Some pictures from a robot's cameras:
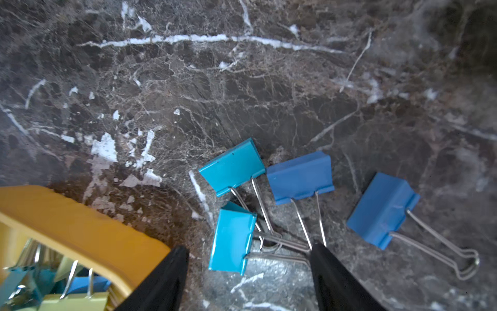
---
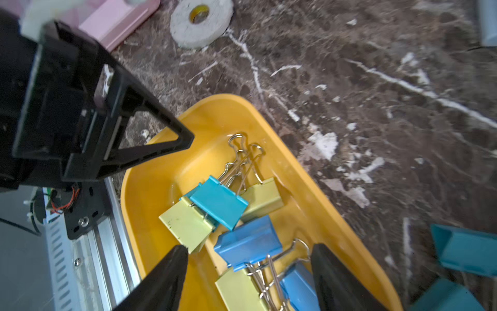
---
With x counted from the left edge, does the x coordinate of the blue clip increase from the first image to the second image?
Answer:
no
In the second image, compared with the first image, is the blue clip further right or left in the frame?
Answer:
left
